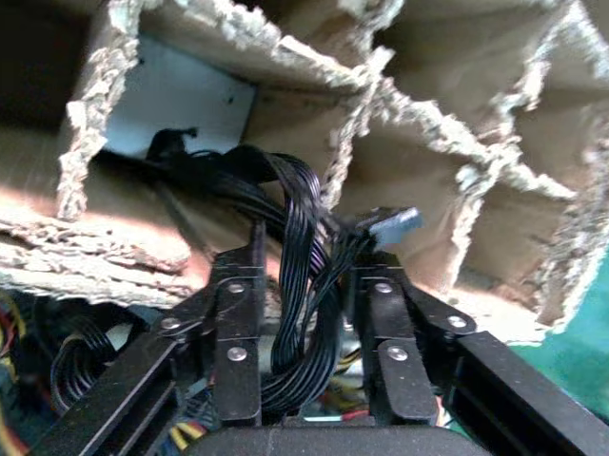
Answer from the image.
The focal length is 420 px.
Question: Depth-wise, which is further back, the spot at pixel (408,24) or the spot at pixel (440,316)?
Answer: spot at pixel (408,24)

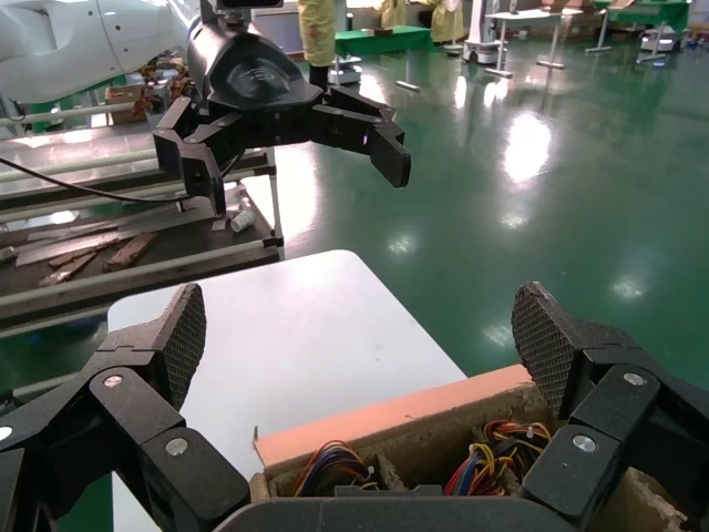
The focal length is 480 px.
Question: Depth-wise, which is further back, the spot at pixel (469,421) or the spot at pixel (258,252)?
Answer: spot at pixel (258,252)

